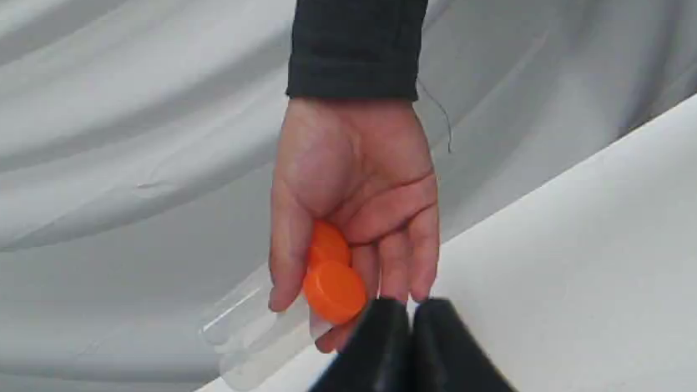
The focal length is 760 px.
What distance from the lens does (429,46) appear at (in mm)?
1148

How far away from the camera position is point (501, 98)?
48.37 inches

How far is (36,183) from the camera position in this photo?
45.59 inches

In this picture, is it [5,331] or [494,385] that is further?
[5,331]

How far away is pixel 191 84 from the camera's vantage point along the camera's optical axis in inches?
43.29

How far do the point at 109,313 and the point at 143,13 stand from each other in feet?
1.598

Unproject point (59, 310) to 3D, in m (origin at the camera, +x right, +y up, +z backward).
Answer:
(-0.453, -0.180, -1.253)

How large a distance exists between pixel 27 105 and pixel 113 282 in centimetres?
30.5

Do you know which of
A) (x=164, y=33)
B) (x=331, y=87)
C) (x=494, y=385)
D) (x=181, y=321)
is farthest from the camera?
(x=181, y=321)

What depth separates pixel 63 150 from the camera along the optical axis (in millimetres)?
1137

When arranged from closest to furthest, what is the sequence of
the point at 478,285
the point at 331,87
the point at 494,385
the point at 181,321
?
the point at 494,385, the point at 331,87, the point at 478,285, the point at 181,321

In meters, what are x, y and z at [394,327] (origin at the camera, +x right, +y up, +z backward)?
(0.006, -0.018, -0.104)

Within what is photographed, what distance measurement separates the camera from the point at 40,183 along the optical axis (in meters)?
1.158

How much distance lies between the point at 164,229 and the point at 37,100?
0.260 metres

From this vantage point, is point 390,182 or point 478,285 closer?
point 390,182

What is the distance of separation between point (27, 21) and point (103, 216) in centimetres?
29.7

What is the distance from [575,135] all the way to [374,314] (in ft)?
4.011

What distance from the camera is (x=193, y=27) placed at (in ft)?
3.563

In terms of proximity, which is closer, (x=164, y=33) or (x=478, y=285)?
(x=478, y=285)

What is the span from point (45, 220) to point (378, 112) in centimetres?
92.3

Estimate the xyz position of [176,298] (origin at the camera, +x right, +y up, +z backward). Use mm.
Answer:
(-277, -165, -1267)

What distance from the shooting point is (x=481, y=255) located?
2.153 ft

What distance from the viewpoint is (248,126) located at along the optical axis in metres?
1.144
